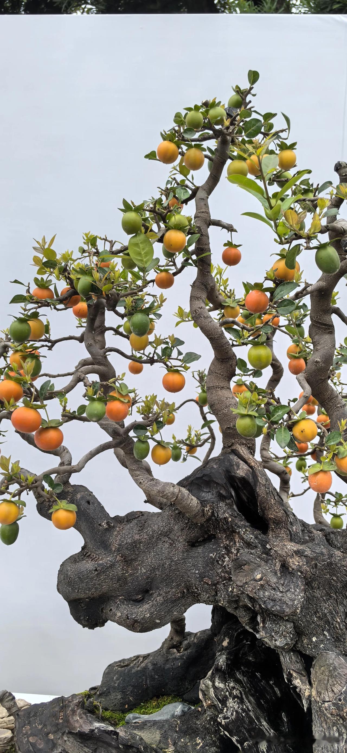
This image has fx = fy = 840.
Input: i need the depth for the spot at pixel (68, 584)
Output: 106.0 centimeters.
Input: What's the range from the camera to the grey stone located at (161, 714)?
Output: 108.8 centimeters.
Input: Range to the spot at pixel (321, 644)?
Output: 97.8 centimeters.
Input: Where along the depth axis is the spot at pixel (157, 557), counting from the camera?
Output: 103.6 centimeters.
